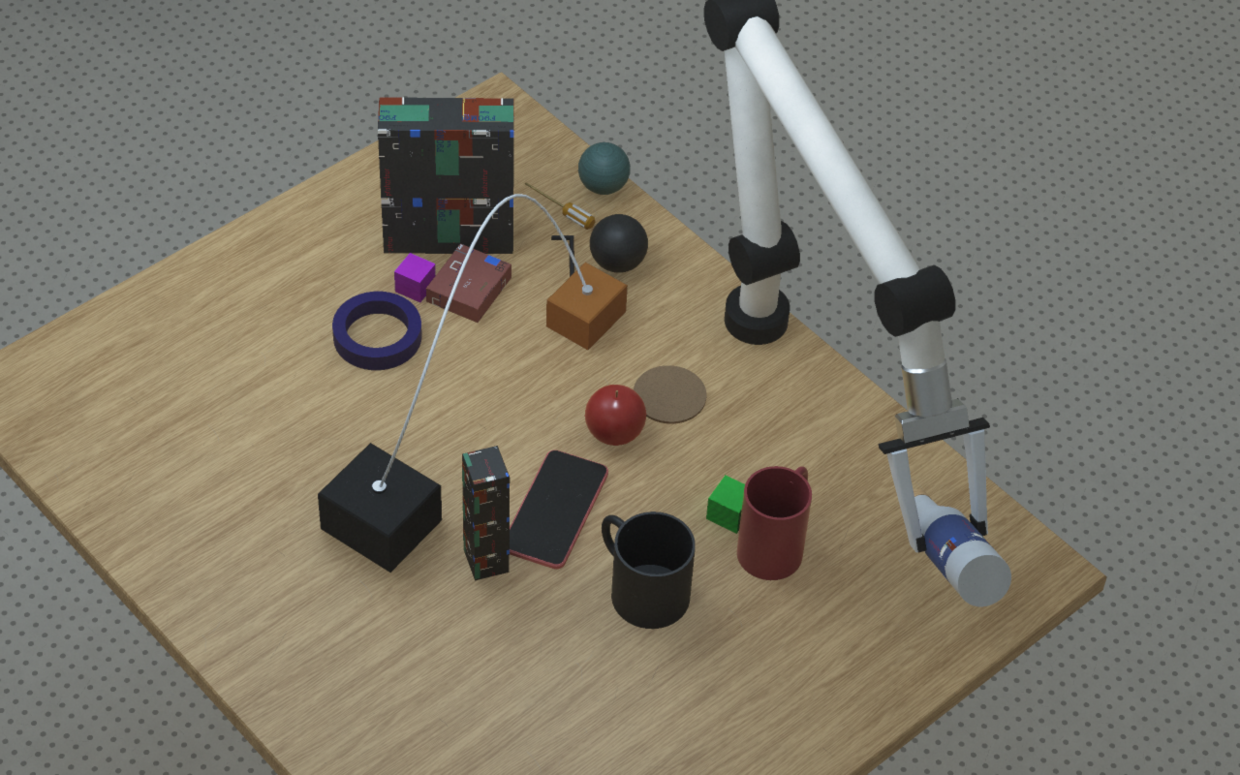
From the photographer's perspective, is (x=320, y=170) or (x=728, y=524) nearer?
(x=728, y=524)

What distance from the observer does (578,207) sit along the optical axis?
3185 millimetres

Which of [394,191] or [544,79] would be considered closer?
[394,191]

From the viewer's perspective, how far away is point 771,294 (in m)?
3.028

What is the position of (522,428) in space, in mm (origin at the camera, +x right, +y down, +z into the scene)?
(-115, 48, 2974)

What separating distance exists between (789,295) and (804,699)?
4.885 feet

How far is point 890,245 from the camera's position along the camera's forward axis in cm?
269.0

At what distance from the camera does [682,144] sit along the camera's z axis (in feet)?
14.328

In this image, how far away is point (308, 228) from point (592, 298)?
392mm

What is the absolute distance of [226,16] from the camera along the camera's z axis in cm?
453.6

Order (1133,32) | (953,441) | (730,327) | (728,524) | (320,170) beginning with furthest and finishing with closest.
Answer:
1. (1133,32)
2. (320,170)
3. (953,441)
4. (730,327)
5. (728,524)

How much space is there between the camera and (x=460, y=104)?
3.020 meters

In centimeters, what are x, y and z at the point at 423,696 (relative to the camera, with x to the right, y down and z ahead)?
(-21.2, 33.3, 272.8)

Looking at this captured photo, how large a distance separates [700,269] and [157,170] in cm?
145.0

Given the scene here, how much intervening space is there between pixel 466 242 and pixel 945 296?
2.349ft

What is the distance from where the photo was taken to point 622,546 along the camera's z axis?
2.792m

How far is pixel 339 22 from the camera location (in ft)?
14.886
